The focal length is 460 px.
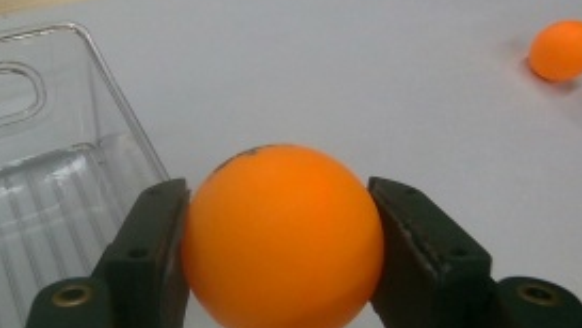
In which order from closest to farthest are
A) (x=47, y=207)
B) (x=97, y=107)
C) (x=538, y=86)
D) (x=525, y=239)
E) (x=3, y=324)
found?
(x=3, y=324) < (x=47, y=207) < (x=97, y=107) < (x=525, y=239) < (x=538, y=86)

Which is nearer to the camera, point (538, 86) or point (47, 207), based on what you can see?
point (47, 207)

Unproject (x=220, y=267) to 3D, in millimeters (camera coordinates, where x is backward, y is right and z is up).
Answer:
(-70, -11, -16)

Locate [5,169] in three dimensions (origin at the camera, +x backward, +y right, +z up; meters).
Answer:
(-0.209, -0.139, -0.002)

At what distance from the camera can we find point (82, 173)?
0.22 meters

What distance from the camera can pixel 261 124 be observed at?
10.52 inches

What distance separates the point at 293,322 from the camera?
0.232 feet

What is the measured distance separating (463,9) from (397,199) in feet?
1.14

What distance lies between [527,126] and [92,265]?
0.28 m

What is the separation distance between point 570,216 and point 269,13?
224 mm

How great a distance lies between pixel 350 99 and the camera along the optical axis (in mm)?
297

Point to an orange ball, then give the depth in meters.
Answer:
(282,246), 0.066 meters

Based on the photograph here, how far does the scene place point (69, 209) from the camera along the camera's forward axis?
0.21 meters

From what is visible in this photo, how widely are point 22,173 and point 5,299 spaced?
63mm

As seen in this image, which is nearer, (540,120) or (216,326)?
(216,326)

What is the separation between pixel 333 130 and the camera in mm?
278

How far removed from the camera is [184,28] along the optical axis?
0.985ft

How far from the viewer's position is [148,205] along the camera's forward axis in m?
0.09
